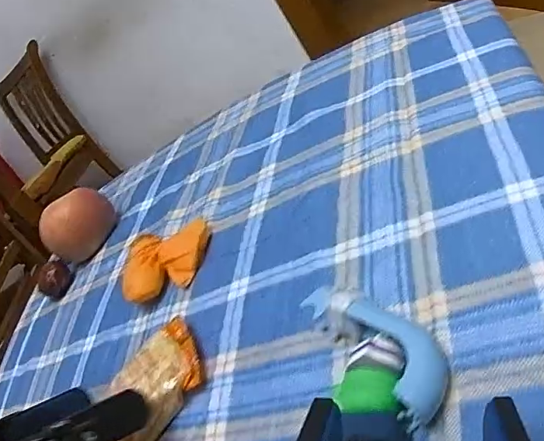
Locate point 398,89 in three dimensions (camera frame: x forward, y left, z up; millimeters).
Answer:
(312, -82, 91)

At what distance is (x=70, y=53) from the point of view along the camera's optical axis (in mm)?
1792

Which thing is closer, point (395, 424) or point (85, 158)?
point (395, 424)

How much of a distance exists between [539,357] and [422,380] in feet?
0.132

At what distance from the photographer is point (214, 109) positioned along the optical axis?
1.883m

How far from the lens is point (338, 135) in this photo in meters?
0.312

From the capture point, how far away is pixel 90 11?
1651 millimetres

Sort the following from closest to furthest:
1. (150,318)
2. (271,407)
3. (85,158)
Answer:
(271,407)
(150,318)
(85,158)

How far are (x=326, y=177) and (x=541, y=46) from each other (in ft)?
4.641

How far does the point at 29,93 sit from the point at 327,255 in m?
2.064

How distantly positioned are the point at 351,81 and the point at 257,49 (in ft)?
4.569

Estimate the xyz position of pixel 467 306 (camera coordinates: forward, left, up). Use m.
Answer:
(0.164, -0.072, -0.031)

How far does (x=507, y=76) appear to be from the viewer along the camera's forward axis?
252mm

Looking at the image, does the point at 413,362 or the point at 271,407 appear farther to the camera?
the point at 271,407

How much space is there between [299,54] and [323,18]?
0.515 ft

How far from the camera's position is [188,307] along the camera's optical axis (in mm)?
279

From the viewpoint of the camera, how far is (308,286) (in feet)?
0.740

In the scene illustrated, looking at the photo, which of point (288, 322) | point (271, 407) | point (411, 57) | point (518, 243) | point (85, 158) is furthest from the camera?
point (85, 158)

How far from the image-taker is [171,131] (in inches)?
78.73

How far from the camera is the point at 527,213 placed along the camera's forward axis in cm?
17.6

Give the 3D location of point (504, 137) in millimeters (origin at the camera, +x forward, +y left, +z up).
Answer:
(216, -113, 44)

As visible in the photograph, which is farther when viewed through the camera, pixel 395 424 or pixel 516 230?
pixel 516 230

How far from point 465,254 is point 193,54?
5.634 feet
